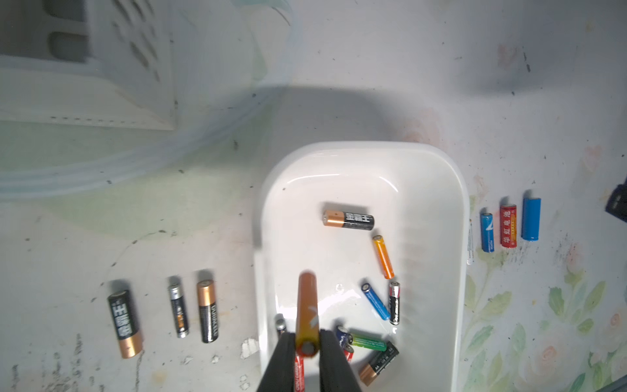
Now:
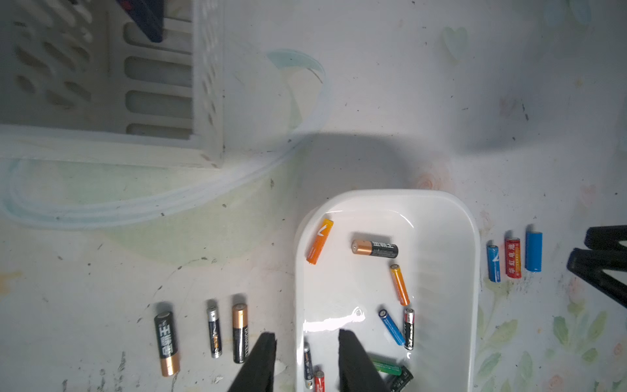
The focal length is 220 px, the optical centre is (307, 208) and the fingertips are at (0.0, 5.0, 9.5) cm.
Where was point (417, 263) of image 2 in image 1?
[403, 233]
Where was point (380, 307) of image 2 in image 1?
[362, 280]
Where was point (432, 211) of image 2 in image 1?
[417, 171]
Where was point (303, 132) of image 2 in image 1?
[270, 85]
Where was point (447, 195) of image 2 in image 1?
[433, 149]
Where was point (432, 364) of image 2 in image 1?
[418, 340]
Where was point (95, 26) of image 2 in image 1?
out of view
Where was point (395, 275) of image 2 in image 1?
[377, 247]
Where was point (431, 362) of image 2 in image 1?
[417, 337]
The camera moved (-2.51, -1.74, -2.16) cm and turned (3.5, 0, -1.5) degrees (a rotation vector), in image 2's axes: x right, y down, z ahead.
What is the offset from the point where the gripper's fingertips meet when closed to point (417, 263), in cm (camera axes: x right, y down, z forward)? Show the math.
In image 1: (403, 233)
Lens distortion: small, but non-square pixels can throw off triangulation
Depth by eye: about 25.1 cm
Right of the camera: about 12.7 cm
Down from the camera: about 5.8 cm
Offset = (right, down, depth) - fingertips = (12.7, 5.8, 25.1) - (0.0, 5.0, 9.5) = (12.7, 0.8, 15.6) cm
Between the fingers? no
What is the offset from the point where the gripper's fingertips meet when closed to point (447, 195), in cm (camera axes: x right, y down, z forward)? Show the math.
In image 1: (433, 149)
Lens distortion: small, but non-square pixels can throw off triangulation
Depth by eye: about 17.8 cm
Right of the camera = (x - centre x) * depth / focal length = (447 - 307) * 17.8 / 220 = 11.3 cm
Down from the camera = (y - centre y) * depth / focal length = (195 - 208) * 17.8 / 220 = -1.1 cm
Offset = (right, down, depth) - fingertips = (11.3, -1.1, 17.8) - (0.0, 5.0, 9.5) = (11.3, -6.1, 8.3) cm
Between the fingers? no
